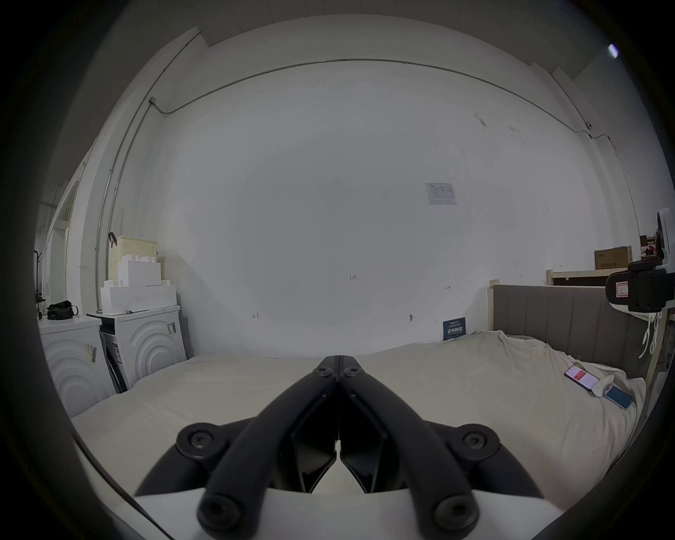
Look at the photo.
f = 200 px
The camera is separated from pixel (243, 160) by 1.26 meters.
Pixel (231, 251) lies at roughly 1.23 meters from the camera.
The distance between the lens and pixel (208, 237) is 1.24 meters.
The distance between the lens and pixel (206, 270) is 1.23 meters.
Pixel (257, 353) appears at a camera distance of 1.18 meters.
